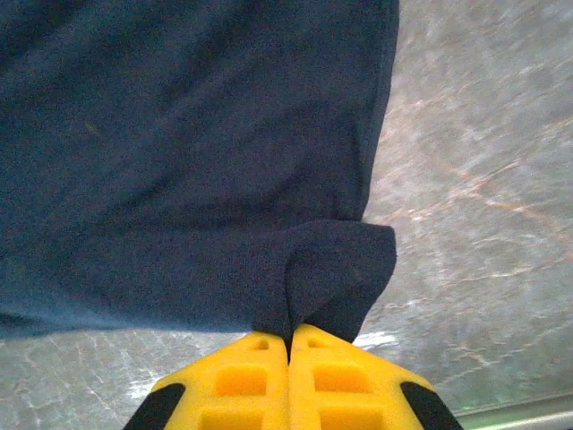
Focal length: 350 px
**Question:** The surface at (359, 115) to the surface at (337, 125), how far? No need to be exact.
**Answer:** They're about 15mm apart.

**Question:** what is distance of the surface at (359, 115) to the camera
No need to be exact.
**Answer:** The surface at (359, 115) sits about 214mm away.

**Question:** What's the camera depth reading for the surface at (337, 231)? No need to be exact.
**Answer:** The camera is 156mm from the surface at (337, 231).

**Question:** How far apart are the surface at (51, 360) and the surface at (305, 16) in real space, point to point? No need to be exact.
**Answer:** My estimate is 281mm.

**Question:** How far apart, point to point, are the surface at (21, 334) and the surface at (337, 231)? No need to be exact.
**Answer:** They're about 226mm apart.

